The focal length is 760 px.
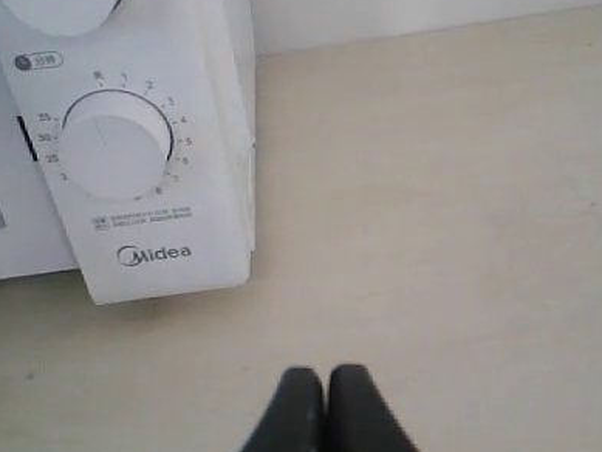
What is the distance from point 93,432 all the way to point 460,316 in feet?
0.593

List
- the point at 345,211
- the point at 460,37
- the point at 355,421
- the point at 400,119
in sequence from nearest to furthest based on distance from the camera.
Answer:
the point at 355,421, the point at 345,211, the point at 400,119, the point at 460,37

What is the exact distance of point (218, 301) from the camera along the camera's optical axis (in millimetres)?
411

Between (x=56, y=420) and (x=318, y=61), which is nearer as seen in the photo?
(x=56, y=420)

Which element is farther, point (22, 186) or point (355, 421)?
point (22, 186)

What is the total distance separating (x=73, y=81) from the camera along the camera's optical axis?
0.318 m

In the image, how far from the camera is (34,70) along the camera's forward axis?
1.032 feet

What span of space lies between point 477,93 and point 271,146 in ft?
0.523

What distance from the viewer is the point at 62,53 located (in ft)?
1.017

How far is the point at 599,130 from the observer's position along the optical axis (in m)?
0.497

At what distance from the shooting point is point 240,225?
1.252 ft

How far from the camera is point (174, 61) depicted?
1.033 feet

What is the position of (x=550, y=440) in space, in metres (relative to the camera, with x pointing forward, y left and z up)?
(0.312, -0.102, -0.088)

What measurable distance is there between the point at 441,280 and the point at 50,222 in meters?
0.207

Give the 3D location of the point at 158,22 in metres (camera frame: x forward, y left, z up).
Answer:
(0.304, 0.056, 0.081)

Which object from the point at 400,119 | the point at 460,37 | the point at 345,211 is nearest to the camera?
the point at 345,211

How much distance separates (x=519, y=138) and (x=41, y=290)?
314mm

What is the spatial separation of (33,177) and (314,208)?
0.165 meters

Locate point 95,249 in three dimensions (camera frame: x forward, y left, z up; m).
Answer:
(0.370, 0.098, -0.011)

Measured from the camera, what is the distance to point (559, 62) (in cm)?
58.5

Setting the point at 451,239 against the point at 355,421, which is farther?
the point at 451,239

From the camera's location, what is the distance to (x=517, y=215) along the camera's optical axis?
0.435 metres

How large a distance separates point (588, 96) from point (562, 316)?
23.1cm
